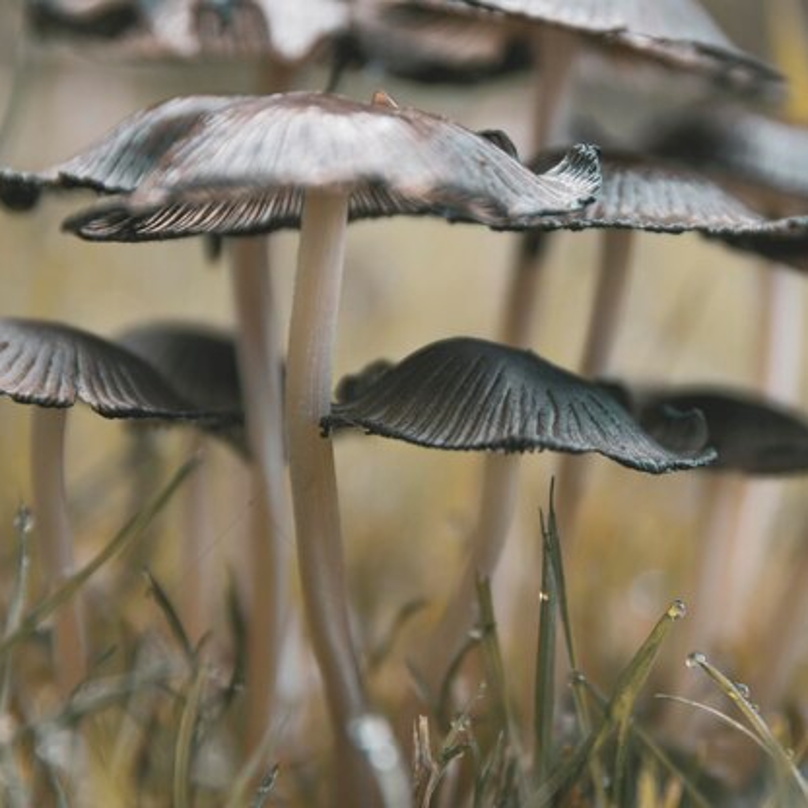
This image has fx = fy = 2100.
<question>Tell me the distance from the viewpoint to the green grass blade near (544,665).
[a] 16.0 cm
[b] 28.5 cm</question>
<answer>a</answer>
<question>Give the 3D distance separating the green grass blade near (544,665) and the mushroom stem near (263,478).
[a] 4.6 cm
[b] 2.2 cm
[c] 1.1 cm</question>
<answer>a</answer>
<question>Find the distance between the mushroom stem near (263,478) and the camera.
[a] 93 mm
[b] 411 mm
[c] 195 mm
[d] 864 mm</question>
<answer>c</answer>
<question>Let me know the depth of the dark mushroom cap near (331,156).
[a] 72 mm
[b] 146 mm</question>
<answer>b</answer>
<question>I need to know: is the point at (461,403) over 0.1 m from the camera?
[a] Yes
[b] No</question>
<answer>a</answer>
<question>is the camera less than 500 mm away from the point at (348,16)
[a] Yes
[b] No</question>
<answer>a</answer>
